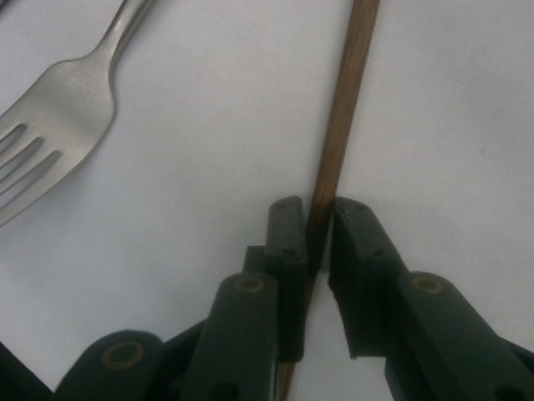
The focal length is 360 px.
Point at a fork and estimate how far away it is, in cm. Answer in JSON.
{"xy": [44, 136], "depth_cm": 10.2}
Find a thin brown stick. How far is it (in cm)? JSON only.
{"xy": [331, 162], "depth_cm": 10.4}
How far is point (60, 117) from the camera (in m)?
0.10
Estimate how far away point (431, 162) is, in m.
0.11
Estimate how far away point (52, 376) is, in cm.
11.9
